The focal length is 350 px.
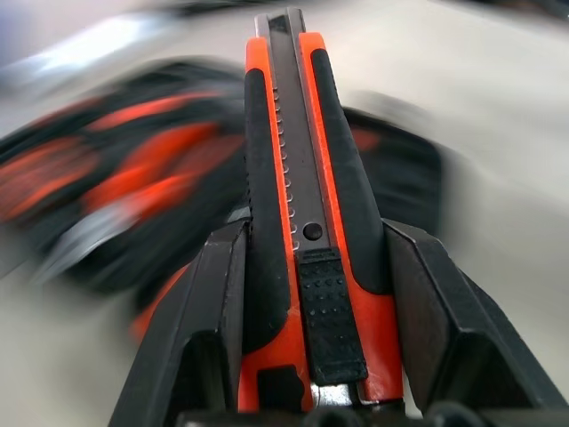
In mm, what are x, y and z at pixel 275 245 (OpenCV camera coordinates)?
(-2, 8, 89)

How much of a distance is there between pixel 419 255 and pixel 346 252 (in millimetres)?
20

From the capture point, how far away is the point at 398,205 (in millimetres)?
224

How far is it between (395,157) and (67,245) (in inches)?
8.45

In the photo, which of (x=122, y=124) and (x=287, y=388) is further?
(x=122, y=124)

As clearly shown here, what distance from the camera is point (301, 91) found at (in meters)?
0.12

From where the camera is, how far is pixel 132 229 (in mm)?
190

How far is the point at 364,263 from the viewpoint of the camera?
0.09m

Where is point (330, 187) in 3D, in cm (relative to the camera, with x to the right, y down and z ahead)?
(1.3, -0.8, 9.8)

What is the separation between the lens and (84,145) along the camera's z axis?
8.78 inches

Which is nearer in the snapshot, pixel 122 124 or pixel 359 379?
pixel 359 379

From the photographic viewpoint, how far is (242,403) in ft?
0.24

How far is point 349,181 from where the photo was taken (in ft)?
0.33

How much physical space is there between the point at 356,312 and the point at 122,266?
0.14m

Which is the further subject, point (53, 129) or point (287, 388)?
point (53, 129)

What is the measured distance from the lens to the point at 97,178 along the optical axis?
0.679 ft

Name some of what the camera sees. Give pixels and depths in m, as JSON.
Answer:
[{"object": "utility knife", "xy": [298, 160], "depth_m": 0.105}]
